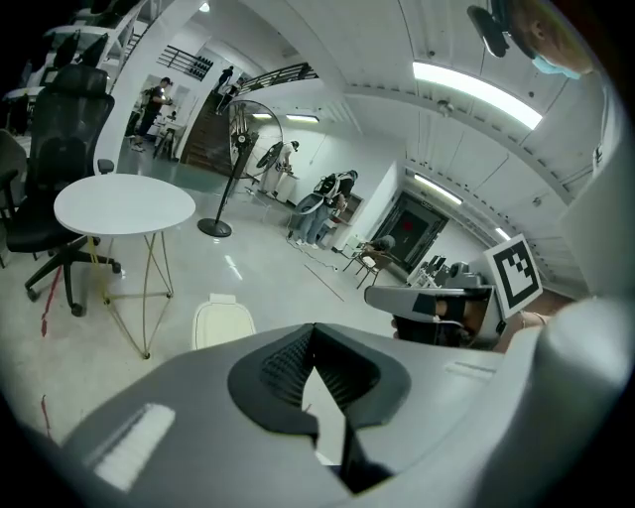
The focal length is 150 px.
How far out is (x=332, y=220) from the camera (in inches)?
114.64

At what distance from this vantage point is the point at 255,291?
3.880 feet

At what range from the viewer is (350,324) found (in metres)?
1.42

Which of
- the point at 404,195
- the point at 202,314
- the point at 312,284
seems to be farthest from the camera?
the point at 404,195

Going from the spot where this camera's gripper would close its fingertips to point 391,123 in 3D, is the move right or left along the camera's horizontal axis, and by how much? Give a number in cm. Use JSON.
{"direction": "right", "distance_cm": 146.3}

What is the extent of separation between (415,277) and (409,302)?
207.56 inches

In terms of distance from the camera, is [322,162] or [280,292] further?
[322,162]

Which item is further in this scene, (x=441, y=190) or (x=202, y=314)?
(x=441, y=190)

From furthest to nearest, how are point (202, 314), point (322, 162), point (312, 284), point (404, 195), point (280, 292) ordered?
1. point (404, 195)
2. point (322, 162)
3. point (312, 284)
4. point (280, 292)
5. point (202, 314)

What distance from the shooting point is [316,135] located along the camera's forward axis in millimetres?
3481

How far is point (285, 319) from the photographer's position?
1090 millimetres

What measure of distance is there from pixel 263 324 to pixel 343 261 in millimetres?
2343

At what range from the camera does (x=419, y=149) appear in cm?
233.2

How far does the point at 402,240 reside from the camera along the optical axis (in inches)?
190.03

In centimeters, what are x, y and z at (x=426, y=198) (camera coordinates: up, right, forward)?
(155.8, 327.8, 361.1)

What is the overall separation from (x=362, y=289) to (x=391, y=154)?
9.133 ft

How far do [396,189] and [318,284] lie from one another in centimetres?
365.2

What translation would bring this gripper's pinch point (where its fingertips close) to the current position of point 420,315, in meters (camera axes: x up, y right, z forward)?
(-0.008, 0.097, 0.012)

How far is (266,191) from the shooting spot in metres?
3.62

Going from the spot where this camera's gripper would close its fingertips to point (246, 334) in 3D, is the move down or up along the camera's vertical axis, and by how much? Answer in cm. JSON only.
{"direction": "down", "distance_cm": 22.9}

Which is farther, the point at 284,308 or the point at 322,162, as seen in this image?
the point at 322,162

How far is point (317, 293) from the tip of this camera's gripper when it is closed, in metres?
1.57

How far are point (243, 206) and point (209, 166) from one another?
2003 mm

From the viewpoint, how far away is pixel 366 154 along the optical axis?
2827 millimetres

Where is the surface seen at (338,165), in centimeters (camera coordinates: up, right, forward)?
(203.2, 59.2, 316.5)

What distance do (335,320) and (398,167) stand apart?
11.572 feet

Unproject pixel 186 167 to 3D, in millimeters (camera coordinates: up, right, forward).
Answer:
(1624, -2419, 2097)
